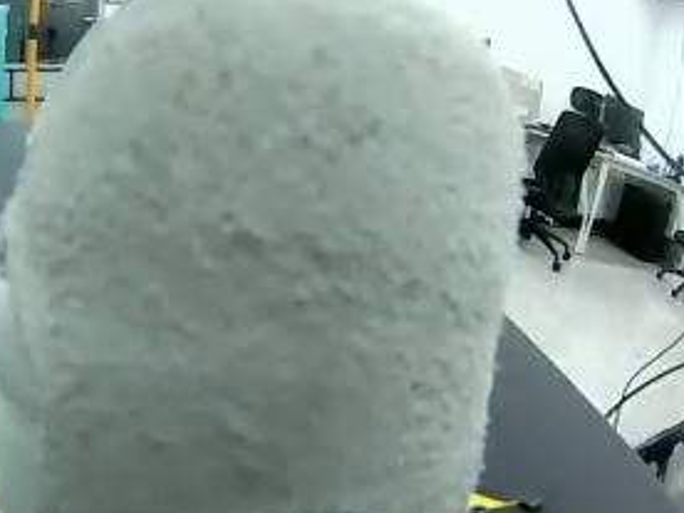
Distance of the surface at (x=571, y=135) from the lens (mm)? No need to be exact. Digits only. 2709
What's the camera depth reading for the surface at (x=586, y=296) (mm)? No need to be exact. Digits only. 2701
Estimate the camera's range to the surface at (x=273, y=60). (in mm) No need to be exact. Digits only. 47
